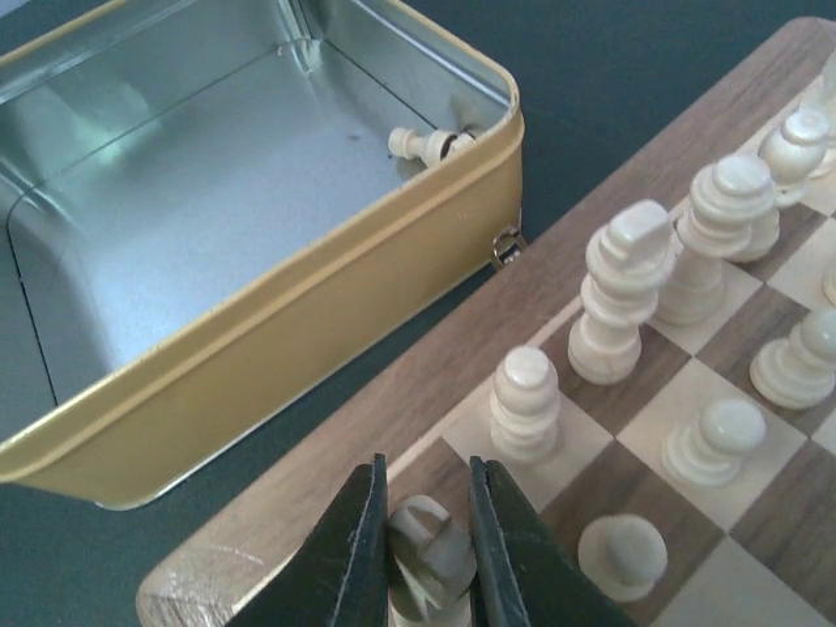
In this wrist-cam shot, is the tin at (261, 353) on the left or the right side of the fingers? left
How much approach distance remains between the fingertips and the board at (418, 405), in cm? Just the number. 4.1
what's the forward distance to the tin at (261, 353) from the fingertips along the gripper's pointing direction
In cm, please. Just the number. 5.2
